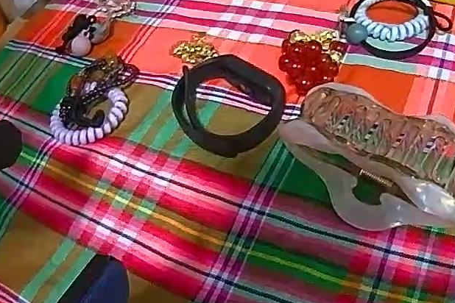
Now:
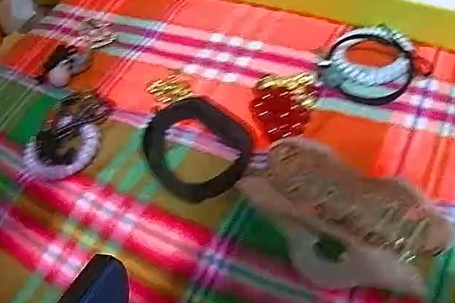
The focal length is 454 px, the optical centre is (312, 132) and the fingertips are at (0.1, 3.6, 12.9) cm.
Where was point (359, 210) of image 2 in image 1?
[400, 147]
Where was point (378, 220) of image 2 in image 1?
[417, 159]
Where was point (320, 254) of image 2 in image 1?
[359, 197]
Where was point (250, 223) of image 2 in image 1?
[288, 171]
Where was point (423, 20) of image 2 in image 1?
out of view
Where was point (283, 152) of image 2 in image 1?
[320, 98]
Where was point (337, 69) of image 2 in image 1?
[361, 25]
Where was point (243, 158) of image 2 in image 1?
[275, 111]
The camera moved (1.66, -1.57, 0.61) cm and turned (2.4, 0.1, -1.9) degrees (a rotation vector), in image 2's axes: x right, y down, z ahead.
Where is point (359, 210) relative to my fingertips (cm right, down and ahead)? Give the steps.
Same point in image 1: (400, 147)
Lens distortion: small
Corrected for the turn = (400, 147) rotated by (-2.4, -0.1, 1.9) degrees = (399, 169)
Parallax in y = 169 − 210 = -41 px
Pixels from centre = 169 − 132 = 37 px
Depth = (focal length × move down − pixels from centre × move ahead) / parallax = (454 × (-1.57) − 37 × 0.61) / (-41) = (-712.78 − 22.57) / (-41) = -735.35 / (-41) = 17.9 cm
Right of the camera = (x − centre x) × depth / focal length = (359 − 312) × 17.9 / 454 = 1.9 cm
Down from the camera = (y − centre y) × depth / focal length = (210 − 132) × 17.9 / 454 = 3.1 cm
From the fingertips = (right, down, depth) − fingertips = (1.9, 3.1, 17.9) − (0.1, 3.6, 12.9) = (1.8, -0.5, 5.0) cm
Between the fingers? no
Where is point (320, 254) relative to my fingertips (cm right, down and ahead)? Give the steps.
Same point in image 1: (359, 197)
Lens distortion: small
Corrected for the turn = (359, 197) rotated by (-2.4, -0.1, 1.9) degrees = (356, 218)
Parallax in x = 356 − 320 = 36 px
Pixels from centre = 356 − 312 = 44 px
Depth = (focal length × move right − pixels from centre × move ahead) / parallax = (454 × 1.66 − 44 × 0.61) / 36 = (753.64 − 26.84) / 36 = 726.8 / 36 = 20.2 cm
Right of the camera = (x − centre x) × depth / focal length = (320 − 312) × 20.2 / 454 = 0.4 cm
Down from the camera = (y − centre y) × depth / focal length = (254 − 132) × 20.2 / 454 = 5.4 cm
From the fingertips = (right, down, depth) − fingertips = (0.4, 5.4, 20.2) − (0.1, 3.6, 12.9) = (0.3, 1.8, 7.3) cm
Between the fingers? no
